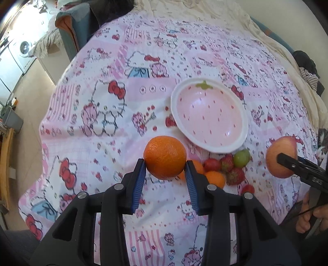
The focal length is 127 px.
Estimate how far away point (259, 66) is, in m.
0.413
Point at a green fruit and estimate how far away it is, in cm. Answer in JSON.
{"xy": [242, 157], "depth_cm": 20.7}
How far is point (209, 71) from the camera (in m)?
0.331
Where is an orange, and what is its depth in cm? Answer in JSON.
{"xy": [165, 157], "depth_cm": 10.7}
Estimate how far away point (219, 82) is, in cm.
30.3
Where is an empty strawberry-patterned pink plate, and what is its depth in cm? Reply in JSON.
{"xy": [207, 143], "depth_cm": 24.3}
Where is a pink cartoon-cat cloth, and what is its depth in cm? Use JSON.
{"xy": [106, 114], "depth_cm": 23.6}
